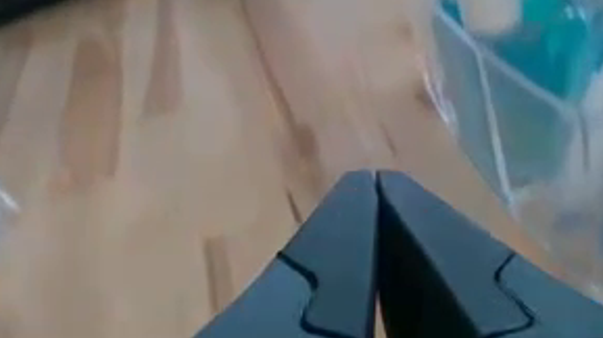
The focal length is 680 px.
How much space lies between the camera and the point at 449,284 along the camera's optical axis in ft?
0.232

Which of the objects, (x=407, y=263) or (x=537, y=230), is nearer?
(x=407, y=263)

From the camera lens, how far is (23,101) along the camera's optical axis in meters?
0.497

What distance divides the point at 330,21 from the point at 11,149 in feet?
0.737

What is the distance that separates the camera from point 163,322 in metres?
0.287

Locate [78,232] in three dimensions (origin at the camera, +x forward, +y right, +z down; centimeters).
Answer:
(35.3, -11.4, 3.2)

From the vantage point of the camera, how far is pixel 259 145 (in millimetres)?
364

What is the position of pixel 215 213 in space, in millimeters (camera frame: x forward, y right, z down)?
(332, -41, 21)

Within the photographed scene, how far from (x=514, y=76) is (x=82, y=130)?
0.296m

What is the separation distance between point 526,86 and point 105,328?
19.7 centimetres

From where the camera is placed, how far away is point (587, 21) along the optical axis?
9.06 inches

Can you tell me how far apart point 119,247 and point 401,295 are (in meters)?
0.265

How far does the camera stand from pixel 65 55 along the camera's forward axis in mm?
541

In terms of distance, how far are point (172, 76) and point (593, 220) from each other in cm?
30.1

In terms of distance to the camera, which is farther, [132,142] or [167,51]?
[167,51]

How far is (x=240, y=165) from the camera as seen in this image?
1.166 feet

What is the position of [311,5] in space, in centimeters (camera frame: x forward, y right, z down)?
(48.1, 0.8, -11.9)

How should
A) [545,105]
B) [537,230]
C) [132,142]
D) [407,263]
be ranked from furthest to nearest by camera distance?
[132,142]
[537,230]
[545,105]
[407,263]

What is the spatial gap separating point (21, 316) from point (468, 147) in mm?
216

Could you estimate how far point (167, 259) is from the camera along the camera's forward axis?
0.316 meters

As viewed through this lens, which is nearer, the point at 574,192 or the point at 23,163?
the point at 574,192

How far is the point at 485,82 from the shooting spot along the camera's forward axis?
9.81 inches

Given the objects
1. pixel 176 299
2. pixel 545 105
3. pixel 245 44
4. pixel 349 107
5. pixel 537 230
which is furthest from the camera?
pixel 245 44
